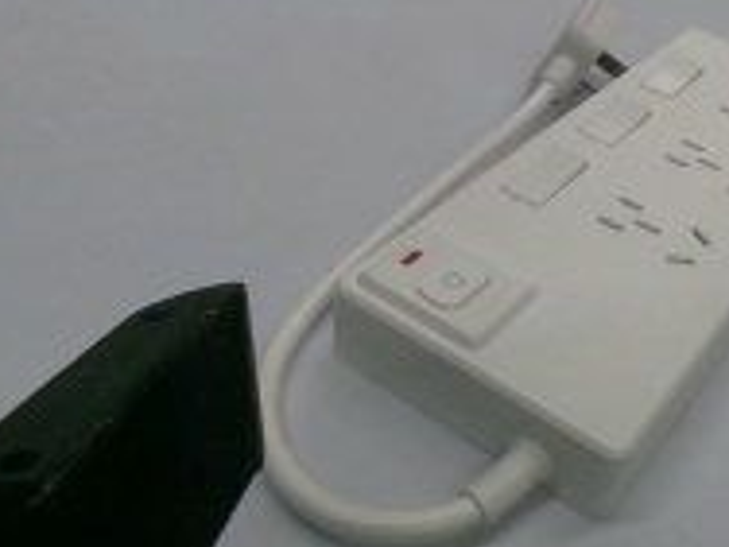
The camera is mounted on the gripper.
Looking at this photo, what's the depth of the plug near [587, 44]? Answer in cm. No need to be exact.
31 centimeters from the camera.
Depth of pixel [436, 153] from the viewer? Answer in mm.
That's 303 millimeters.
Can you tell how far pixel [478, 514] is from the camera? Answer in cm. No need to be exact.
19 centimeters or so.
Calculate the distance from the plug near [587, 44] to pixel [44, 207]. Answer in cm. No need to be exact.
19 centimeters or so.
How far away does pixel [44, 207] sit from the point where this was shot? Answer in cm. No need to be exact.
28 centimeters or so.
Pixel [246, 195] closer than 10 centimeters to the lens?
no
